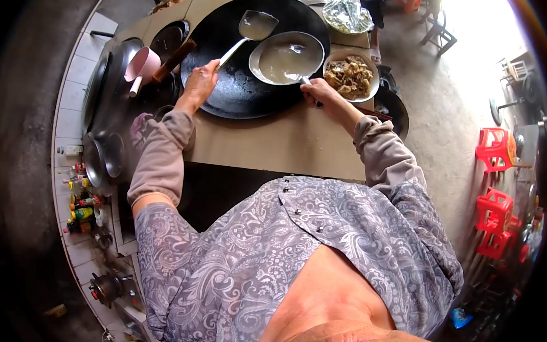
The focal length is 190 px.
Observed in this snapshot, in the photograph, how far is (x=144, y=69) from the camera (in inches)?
19.83

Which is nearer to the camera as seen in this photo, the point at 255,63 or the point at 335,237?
the point at 335,237

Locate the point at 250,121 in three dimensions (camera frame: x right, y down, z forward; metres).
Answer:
(-0.071, -0.153, 0.561)

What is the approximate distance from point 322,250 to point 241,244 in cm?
10.0

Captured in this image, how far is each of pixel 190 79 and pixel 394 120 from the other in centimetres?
97.0

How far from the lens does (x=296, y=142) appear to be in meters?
0.547

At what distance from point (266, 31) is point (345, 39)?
0.271 metres

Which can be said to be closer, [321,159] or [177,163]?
[177,163]

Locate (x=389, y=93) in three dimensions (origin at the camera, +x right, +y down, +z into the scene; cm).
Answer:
(64.1, -41.6, 81.1)

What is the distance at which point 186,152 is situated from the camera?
1.971ft

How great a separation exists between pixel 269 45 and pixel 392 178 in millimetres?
561

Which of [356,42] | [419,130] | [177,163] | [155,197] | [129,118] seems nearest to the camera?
[155,197]

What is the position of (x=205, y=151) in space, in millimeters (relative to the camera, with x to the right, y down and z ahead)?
(-225, -63, 591)

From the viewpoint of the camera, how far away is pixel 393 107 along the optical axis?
814 mm

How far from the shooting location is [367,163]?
1.143 ft

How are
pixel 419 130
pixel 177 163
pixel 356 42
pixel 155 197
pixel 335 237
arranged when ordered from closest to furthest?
pixel 335 237 → pixel 155 197 → pixel 177 163 → pixel 356 42 → pixel 419 130

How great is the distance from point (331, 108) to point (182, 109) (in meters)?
0.329

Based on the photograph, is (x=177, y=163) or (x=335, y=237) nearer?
(x=335, y=237)

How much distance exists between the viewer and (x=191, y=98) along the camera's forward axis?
0.341m

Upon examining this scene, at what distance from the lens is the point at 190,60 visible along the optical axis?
0.603 meters

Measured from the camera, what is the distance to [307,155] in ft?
1.802

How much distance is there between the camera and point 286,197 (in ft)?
0.938

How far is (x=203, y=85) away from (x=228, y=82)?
36.5 cm
